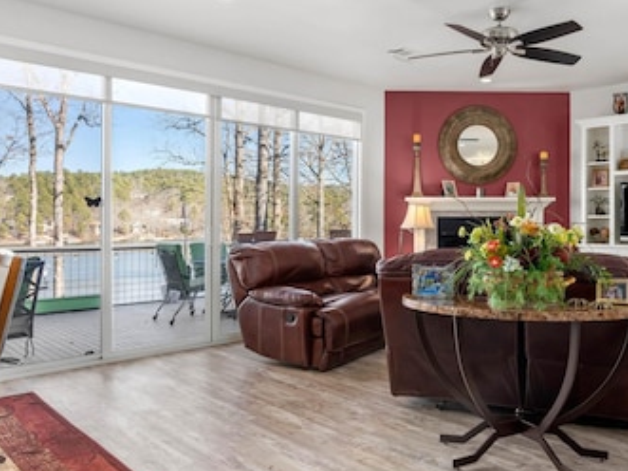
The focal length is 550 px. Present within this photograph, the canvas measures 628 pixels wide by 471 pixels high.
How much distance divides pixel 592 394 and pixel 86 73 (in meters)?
4.38

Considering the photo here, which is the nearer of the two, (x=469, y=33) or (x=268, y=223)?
(x=469, y=33)

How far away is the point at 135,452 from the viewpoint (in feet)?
9.43

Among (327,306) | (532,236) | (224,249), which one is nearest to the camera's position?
(532,236)

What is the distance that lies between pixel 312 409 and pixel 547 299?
1667mm

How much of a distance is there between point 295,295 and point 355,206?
2.50 m

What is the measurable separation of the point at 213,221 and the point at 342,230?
5.47 feet

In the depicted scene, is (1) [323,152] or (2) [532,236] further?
(1) [323,152]

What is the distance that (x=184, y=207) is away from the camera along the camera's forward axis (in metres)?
5.35

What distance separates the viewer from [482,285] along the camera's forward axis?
7.94ft

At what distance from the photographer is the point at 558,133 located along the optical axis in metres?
6.44

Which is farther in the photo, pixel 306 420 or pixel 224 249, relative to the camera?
pixel 224 249

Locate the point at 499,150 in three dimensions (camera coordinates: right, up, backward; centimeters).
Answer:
(231, 104, -653)

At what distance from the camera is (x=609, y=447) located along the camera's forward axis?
101 inches

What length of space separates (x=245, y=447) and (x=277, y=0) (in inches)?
120

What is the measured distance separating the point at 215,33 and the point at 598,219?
4593 mm

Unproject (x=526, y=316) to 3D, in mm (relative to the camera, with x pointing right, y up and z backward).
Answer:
(918, -348, -2264)

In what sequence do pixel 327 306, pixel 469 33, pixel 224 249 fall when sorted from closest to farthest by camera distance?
pixel 469 33 < pixel 327 306 < pixel 224 249

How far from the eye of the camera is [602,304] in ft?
7.61

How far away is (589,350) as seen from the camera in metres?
2.69

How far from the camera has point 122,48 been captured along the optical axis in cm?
492

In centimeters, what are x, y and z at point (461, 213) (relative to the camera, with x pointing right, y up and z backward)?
(183, 27, -655)

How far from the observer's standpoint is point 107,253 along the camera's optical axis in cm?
487
